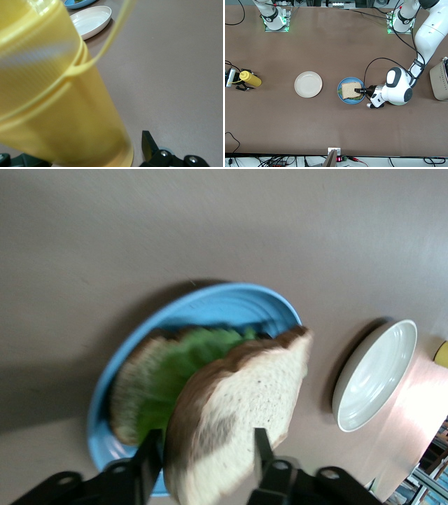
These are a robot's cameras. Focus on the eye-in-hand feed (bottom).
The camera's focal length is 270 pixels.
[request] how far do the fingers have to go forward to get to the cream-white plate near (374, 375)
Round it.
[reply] Close to 30 cm.
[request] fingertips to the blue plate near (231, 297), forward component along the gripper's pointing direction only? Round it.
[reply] 5 cm more.
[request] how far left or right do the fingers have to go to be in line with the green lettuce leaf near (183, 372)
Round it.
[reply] About 2 cm left.
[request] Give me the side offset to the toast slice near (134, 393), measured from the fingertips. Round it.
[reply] Should be 5 cm left.
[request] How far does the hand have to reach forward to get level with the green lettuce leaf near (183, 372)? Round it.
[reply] 2 cm along the approach axis.
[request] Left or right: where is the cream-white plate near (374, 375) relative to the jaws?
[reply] For the cream-white plate near (374, 375), it's right.
